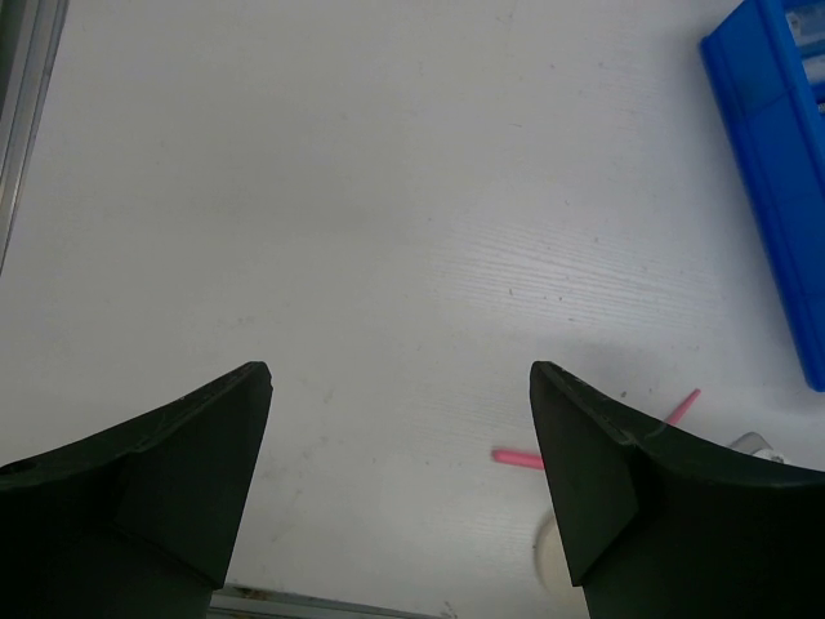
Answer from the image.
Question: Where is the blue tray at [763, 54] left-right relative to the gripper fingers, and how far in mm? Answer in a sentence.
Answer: It comes to 282 mm to the right.

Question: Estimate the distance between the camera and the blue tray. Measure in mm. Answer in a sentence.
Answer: Its depth is about 395 mm.

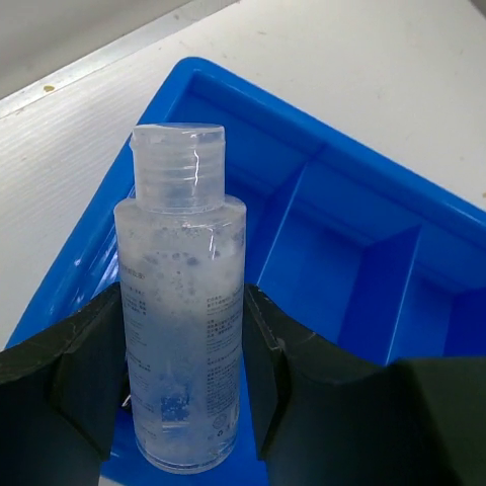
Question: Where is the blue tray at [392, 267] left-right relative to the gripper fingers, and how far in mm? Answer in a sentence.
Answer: It comes to 125 mm to the right.

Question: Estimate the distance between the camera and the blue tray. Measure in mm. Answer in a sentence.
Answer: Its depth is about 242 mm.

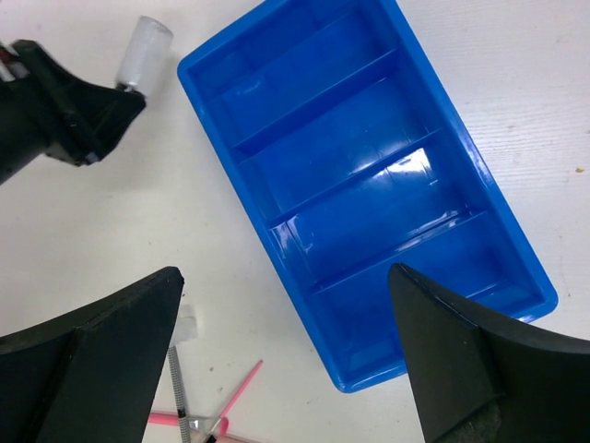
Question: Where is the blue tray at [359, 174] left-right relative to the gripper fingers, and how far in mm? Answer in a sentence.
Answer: It comes to 67 mm to the right.

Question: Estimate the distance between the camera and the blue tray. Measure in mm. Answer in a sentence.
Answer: Its depth is about 351 mm.

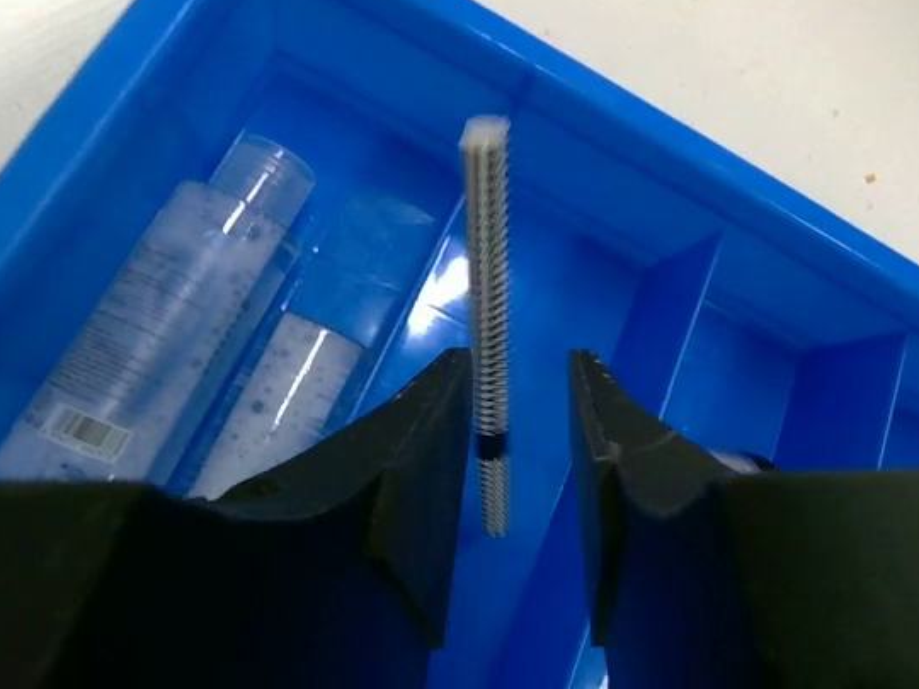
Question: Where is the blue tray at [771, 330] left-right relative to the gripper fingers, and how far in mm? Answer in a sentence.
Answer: It comes to 100 mm to the right.

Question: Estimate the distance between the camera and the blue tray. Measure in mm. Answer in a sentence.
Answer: Its depth is about 271 mm.

